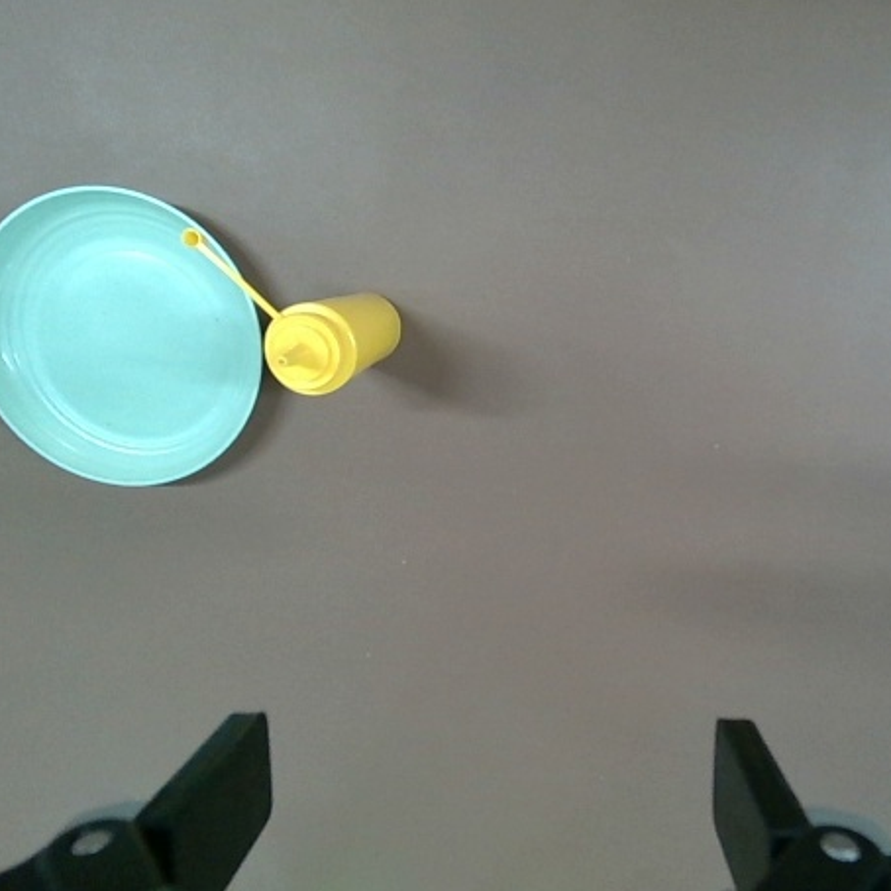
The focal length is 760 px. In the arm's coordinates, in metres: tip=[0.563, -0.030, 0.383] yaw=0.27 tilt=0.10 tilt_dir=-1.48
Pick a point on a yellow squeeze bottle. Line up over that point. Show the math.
Yellow squeeze bottle: pixel (332, 344)
Going straight down, the gripper lands at: (537, 428)
Offset right in the image ≈ -0.101 m
Offset up in the image ≈ 0.069 m
Image right, in the arm's axes = (cos(yaw), sin(yaw)) = (cos(0.27), sin(0.27)) = (0.964, 0.267)
Image up, in the arm's axes = (-sin(yaw), cos(yaw)) = (-0.267, 0.964)
Move = offset right * image right + offset up * image up = -0.101 * (0.964, 0.267) + 0.069 * (-0.267, 0.964) = (-0.116, 0.040) m
Target = tip + move = (0.563, -0.030) + (-0.116, 0.040) = (0.447, 0.010) m
Length of the move = sqrt((-0.116)^2 + 0.040^2) = 0.123 m
Lined up before moving (within 0.02 m)? 0.123 >= 0.02, so no
